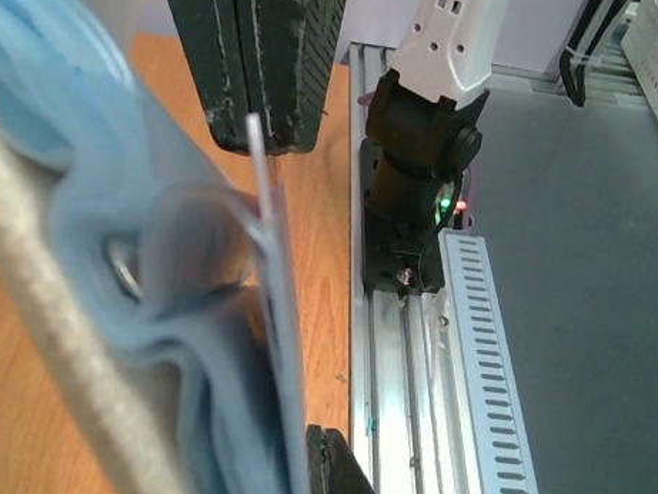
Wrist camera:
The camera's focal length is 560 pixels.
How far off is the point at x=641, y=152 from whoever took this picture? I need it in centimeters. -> Estimated at 69.7 centimeters.
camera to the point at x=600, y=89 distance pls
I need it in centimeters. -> Maybe 78.4 centimeters.
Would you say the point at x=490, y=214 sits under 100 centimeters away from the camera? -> Yep
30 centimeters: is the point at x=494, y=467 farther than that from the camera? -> Yep
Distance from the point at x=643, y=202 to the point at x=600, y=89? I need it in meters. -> Estimated: 0.225 meters.
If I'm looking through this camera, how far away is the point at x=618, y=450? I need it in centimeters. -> The camera is 42.0 centimeters from the point at x=618, y=450.
